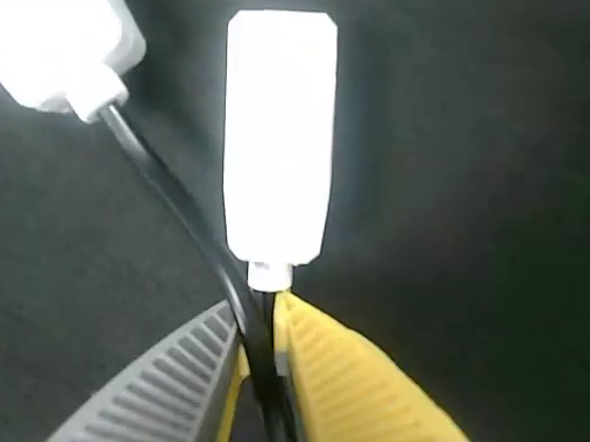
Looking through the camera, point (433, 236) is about 5.2 inches away.
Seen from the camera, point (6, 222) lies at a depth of 5.4 inches.
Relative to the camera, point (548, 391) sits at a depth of 5.6 inches.
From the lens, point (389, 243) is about 5.2 inches away.
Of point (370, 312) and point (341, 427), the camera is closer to point (341, 427).
